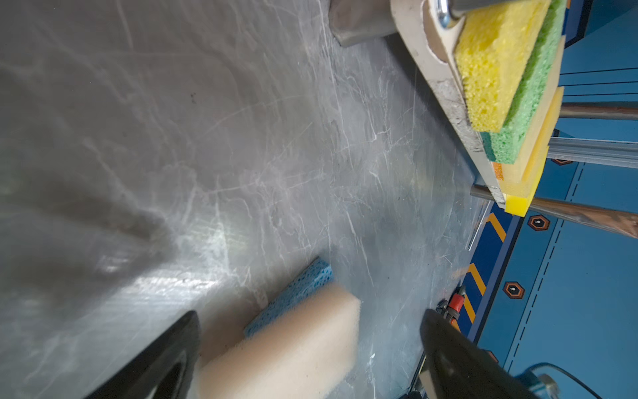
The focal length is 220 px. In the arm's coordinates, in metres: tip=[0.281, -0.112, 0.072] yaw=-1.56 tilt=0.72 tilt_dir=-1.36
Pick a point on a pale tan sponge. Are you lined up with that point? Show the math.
Pale tan sponge: pixel (295, 359)
Going straight down, the gripper lands at: (242, 257)
Gap right in the picture ≈ 0.010 m
Gap up in the picture ≈ -0.053 m
Picture right, in the arm's axes = (cos(yaw), sin(yaw)) = (cos(-1.56), sin(-1.56)) = (0.011, -1.000)
Picture up, in the arm's axes = (-sin(yaw), cos(yaw)) = (1.000, 0.011)
Move = gap right × picture right + gap up × picture up = 0.010 × (0.011, -1.000) + (-0.053) × (1.000, 0.011) = (-0.053, -0.011) m
New position = tip + move = (0.281, -0.112) + (-0.053, -0.011) = (0.228, -0.123) m
Distance to move = √((-0.053)² + (-0.011)²) = 0.054 m
Lined up (within 0.02 m)? 0.054 ≥ 0.02, so no
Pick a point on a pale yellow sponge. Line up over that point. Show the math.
Pale yellow sponge: pixel (501, 28)
Going straight down, the gripper lands at: (242, 257)
Gap right in the picture ≈ 0.093 m
Gap up in the picture ≈ 0.112 m
Picture right, in the arm's axes = (cos(yaw), sin(yaw)) = (cos(-1.56), sin(-1.56)) = (0.011, -1.000)
Picture up, in the arm's axes = (-sin(yaw), cos(yaw)) = (1.000, 0.011)
Move = gap right × picture right + gap up × picture up = 0.093 × (0.011, -1.000) + 0.112 × (1.000, 0.011) = (0.113, -0.092) m
New position = tip + move = (0.281, -0.112) + (0.113, -0.092) = (0.394, -0.204) m
Distance to move = √(0.113² + (-0.092)²) = 0.146 m
Lined up before the move (within 0.02 m)? 0.146 ≥ 0.02, so no
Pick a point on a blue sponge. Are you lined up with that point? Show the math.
Blue sponge: pixel (315, 276)
Going straight down, the gripper lands at: (242, 257)
Gap right in the picture ≈ 0.051 m
Gap up in the picture ≈ -0.032 m
Picture right, in the arm's axes = (cos(yaw), sin(yaw)) = (cos(-1.56), sin(-1.56)) = (0.011, -1.000)
Picture up, in the arm's axes = (-sin(yaw), cos(yaw)) = (1.000, 0.011)
Move = gap right × picture right + gap up × picture up = 0.051 × (0.011, -1.000) + (-0.032) × (1.000, 0.011) = (-0.031, -0.051) m
New position = tip + move = (0.281, -0.112) + (-0.031, -0.051) = (0.250, -0.163) m
Distance to move = √((-0.031)² + (-0.051)²) = 0.060 m
Lined up (within 0.02 m)? 0.060 ≥ 0.02, so no
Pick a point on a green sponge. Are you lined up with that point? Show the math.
Green sponge: pixel (501, 143)
Going straight down, the gripper lands at: (242, 257)
Gap right in the picture ≈ 0.184 m
Gap up in the picture ≈ 0.058 m
Picture right, in the arm's axes = (cos(yaw), sin(yaw)) = (cos(-1.56), sin(-1.56)) = (0.011, -1.000)
Picture up, in the arm's axes = (-sin(yaw), cos(yaw)) = (1.000, 0.011)
Move = gap right × picture right + gap up × picture up = 0.184 × (0.011, -1.000) + 0.058 × (1.000, 0.011) = (0.060, -0.183) m
New position = tip + move = (0.281, -0.112) + (0.060, -0.183) = (0.341, -0.295) m
Distance to move = √(0.060² + (-0.183)²) = 0.193 m
Lined up (within 0.02 m)? 0.193 ≥ 0.02, so no
